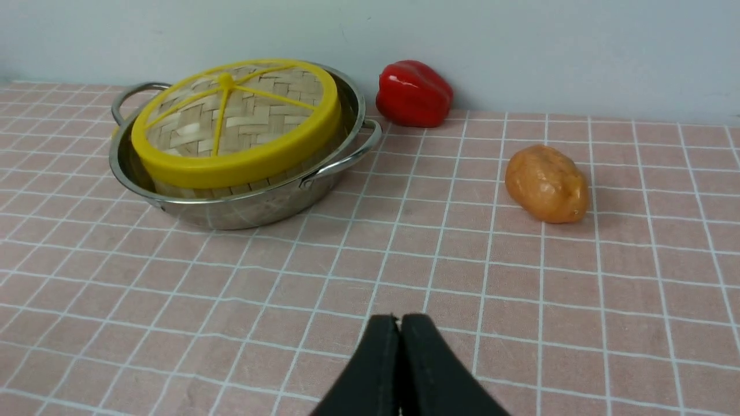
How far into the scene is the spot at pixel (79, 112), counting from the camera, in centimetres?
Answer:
79.8cm
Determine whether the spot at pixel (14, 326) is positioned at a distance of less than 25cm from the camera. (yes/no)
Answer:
no
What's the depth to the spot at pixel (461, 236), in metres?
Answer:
0.513m
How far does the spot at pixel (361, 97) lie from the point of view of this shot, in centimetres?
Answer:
59.4cm
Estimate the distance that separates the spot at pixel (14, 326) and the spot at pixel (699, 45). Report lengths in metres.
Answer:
0.743m
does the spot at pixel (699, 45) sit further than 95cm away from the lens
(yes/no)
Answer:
no
